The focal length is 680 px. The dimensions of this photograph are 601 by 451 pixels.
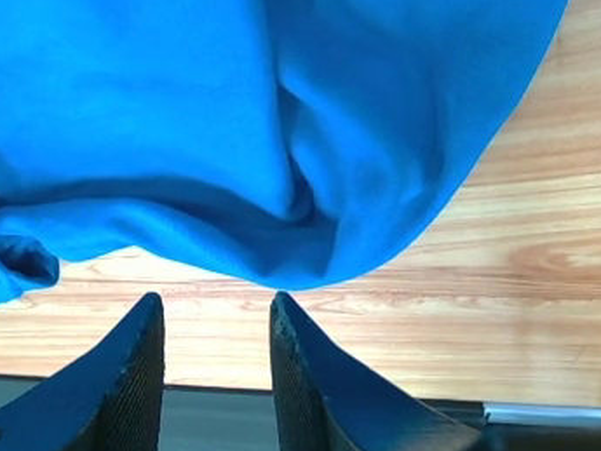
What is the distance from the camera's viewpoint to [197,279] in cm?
24.9

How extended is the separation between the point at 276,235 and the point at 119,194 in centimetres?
5.8

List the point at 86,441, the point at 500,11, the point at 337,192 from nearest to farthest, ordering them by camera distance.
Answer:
the point at 86,441 < the point at 500,11 < the point at 337,192

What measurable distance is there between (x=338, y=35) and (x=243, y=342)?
144 mm

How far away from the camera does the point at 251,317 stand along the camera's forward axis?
258mm

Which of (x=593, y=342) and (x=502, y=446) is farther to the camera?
(x=593, y=342)

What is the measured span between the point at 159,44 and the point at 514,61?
83mm

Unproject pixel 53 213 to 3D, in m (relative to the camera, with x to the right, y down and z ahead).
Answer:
(-0.082, -0.004, 0.215)

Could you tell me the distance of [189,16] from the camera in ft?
0.506

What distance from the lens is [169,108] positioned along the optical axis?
18.3cm

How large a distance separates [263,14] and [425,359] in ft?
0.494

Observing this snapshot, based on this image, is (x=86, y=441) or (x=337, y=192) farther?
(x=337, y=192)

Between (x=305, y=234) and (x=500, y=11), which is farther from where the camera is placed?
(x=305, y=234)

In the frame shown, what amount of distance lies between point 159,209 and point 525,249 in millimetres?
110

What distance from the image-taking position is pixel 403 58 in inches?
6.51

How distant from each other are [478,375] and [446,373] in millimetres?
11

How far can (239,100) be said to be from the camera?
16.9cm

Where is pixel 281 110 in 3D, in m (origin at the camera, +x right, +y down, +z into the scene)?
(-0.005, -0.029, 0.173)

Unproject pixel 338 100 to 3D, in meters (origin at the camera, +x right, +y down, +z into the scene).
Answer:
(0.009, -0.030, 0.164)

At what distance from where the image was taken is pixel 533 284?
0.715 feet

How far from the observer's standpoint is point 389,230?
0.581ft

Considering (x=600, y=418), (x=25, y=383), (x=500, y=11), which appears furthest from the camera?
(x=25, y=383)

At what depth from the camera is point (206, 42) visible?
6.23 inches
